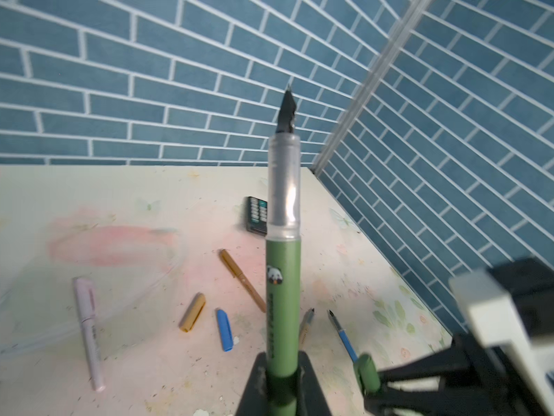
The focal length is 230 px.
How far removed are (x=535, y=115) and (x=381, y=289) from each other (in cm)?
48.7

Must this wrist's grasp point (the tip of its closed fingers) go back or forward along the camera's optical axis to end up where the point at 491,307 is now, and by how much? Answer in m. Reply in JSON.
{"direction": "forward", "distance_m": 0.023}

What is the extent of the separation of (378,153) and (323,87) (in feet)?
0.866

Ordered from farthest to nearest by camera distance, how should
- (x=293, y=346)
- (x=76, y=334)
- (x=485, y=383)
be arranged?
(x=76, y=334), (x=485, y=383), (x=293, y=346)

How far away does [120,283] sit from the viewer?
0.339 meters

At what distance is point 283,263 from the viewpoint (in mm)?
72

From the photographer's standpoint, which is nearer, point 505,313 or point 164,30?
point 505,313

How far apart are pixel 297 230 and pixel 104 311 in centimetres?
35.5

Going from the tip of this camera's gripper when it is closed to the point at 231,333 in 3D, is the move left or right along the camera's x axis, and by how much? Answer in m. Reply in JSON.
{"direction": "left", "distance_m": 0.072}

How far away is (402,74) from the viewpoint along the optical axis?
2.292ft

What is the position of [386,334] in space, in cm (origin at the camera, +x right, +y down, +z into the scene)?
(24.5, 26.5, 49.8)

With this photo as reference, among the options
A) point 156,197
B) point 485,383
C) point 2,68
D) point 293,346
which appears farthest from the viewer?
point 156,197

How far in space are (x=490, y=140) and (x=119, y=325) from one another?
0.827m

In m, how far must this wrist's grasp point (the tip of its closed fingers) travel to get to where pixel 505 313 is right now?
0.114

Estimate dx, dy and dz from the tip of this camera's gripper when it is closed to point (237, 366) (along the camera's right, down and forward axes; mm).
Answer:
(-59, 160, 238)

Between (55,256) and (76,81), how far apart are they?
0.248 meters

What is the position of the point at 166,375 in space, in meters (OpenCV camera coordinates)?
(-0.142, 0.201, 0.286)

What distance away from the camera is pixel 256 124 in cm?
63.2

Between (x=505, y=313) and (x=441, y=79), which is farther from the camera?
(x=441, y=79)

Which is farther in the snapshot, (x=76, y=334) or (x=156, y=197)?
(x=156, y=197)

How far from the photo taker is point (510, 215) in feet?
1.804

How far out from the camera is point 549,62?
49.5 centimetres

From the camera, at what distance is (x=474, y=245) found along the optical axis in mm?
604

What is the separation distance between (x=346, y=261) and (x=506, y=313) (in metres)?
0.514

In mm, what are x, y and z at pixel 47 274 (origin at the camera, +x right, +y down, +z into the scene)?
(-306, 83, 309)

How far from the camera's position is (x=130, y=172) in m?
0.492

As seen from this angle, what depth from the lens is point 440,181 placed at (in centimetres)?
64.8
